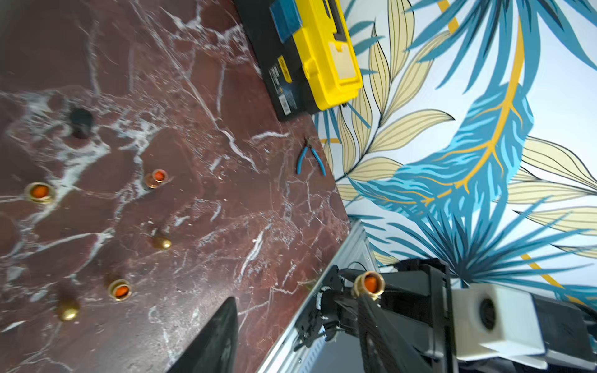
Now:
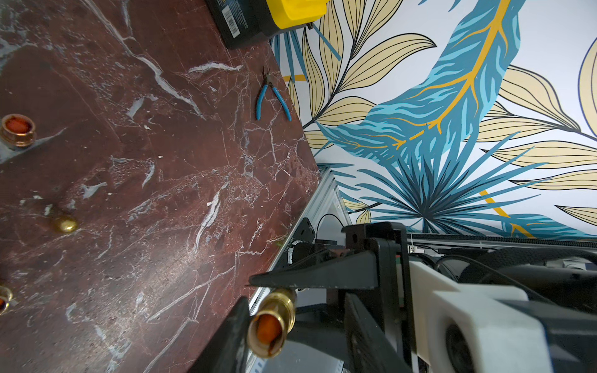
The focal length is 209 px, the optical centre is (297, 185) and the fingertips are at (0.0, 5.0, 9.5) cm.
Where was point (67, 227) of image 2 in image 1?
[166, 245]
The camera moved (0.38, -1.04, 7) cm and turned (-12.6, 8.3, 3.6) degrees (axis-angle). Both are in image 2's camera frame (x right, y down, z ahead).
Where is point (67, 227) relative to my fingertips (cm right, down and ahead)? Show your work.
Same point in image 1: (166, 245)
Lens distortion: small
With the camera's turn undone = (166, 245) rotated by (12.6, -8.3, -3.6) degrees = (130, 211)
Disparity in x = 130 - 67 = 63 px
Pixels from centre = 130 - 297 = -167 px
Depth = (focal length * move right - pixels from centre * move ahead) / disparity = (209 * 0.38 - (-167) * 7) / 63 = (79.42 - (-1169)) / 63 = 1248.42 / 63 = 19.8 cm
Right of the camera: about -21.9 cm
Down from the camera: about 3.7 cm
From the fingertips = (right, down, depth) - fingertips = (-21.9, 3.7, 19.8) - (0.0, 5.0, 9.5) = (-21.9, -1.3, 10.3) cm
Between the fingers? no
